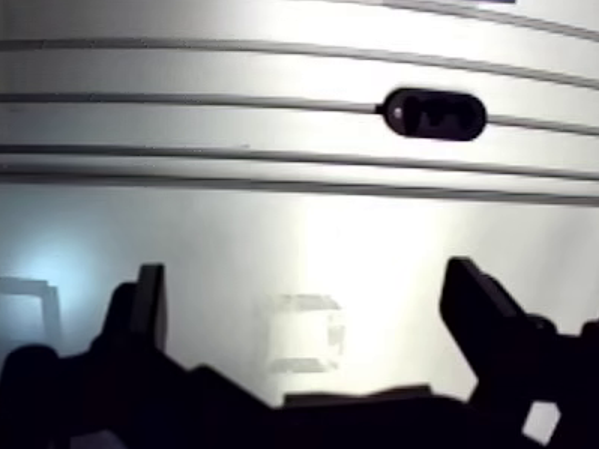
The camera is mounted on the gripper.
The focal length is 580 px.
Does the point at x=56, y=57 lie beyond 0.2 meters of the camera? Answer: Yes.
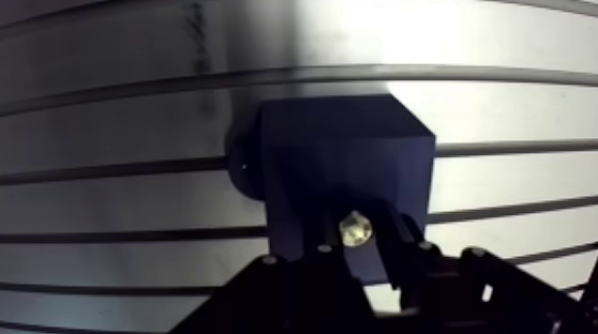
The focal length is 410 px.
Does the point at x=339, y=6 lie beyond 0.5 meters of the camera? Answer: No.
